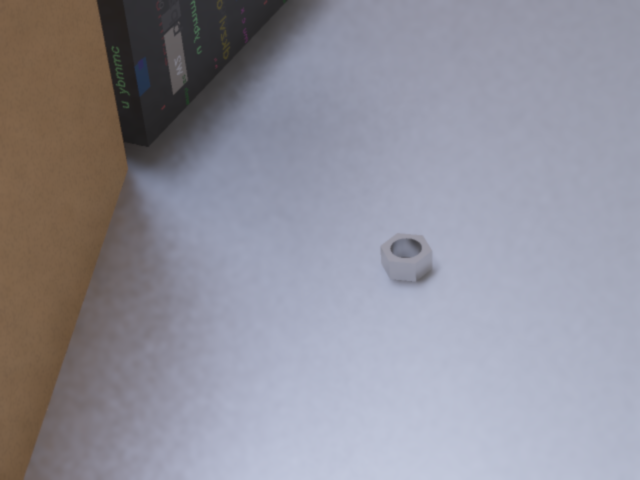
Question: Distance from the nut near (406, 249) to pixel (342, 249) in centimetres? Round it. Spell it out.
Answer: Two centimetres

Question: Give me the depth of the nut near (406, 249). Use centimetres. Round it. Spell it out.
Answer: Thirty-nine centimetres

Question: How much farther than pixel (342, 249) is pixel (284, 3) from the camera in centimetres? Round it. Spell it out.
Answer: Twelve centimetres

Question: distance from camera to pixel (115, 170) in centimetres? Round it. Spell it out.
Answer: Forty-two centimetres

